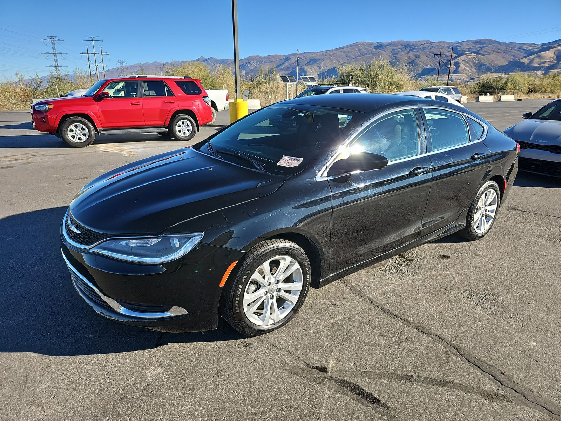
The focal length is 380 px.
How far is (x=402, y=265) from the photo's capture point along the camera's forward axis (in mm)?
3961

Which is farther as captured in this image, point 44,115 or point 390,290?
point 44,115

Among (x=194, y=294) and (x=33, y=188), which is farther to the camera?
(x=33, y=188)

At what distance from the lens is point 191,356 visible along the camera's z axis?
8.48ft

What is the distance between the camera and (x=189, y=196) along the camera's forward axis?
270cm

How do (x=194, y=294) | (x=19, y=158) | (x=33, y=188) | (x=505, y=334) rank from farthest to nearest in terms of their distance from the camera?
(x=19, y=158) → (x=33, y=188) → (x=505, y=334) → (x=194, y=294)

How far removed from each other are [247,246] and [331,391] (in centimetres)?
103

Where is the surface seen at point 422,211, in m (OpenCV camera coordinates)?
(1.36, 0.01, 3.62)

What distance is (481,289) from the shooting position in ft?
11.5

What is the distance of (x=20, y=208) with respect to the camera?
5.36 metres

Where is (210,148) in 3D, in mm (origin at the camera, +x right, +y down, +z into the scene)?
(-706, -625, 3818)

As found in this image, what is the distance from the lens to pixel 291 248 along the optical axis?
2709 millimetres

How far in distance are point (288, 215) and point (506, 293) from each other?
2.27 meters

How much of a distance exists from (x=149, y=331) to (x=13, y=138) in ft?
41.2

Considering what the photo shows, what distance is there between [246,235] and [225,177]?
701mm

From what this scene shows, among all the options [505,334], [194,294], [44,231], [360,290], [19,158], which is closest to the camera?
[194,294]

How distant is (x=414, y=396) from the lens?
7.46 feet

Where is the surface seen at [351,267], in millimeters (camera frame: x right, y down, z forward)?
(603, 486, 3211)

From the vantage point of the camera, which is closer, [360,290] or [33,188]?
[360,290]

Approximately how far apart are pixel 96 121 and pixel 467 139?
9707 millimetres

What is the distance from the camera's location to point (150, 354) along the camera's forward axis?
2.59 metres

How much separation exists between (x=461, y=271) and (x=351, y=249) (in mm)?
1465

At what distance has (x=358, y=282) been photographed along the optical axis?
3600 millimetres
